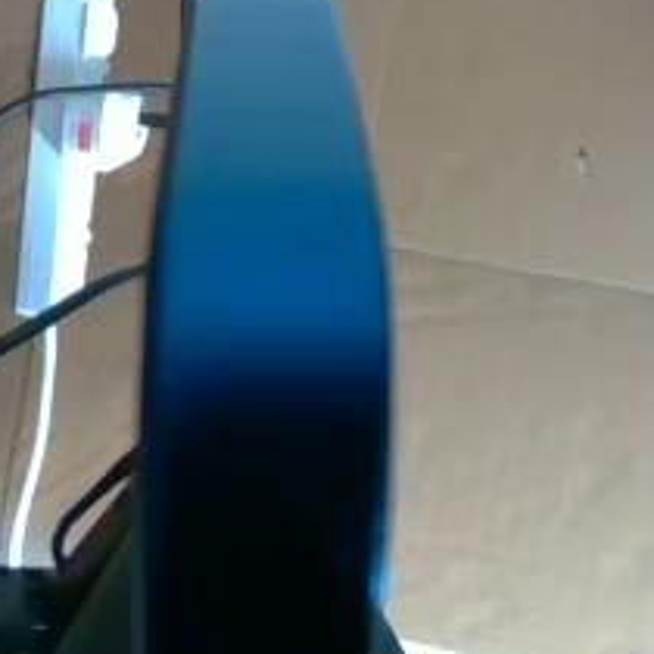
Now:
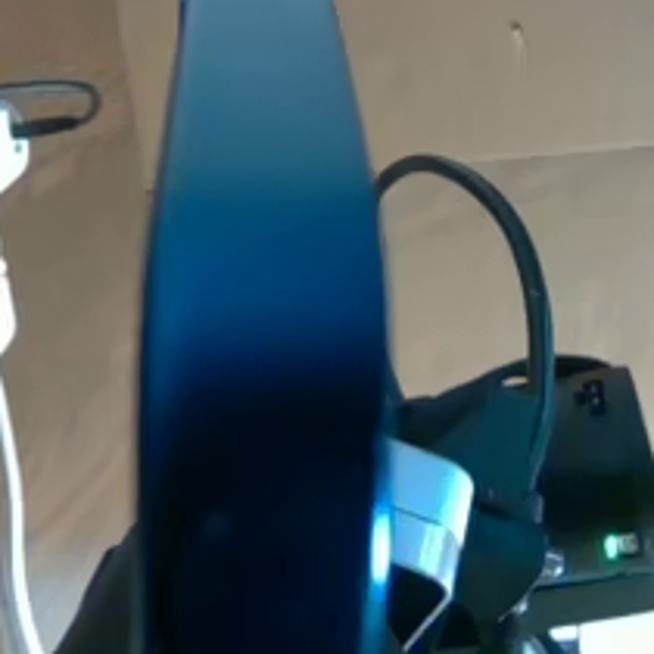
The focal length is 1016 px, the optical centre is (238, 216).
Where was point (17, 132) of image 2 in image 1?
[142, 119]
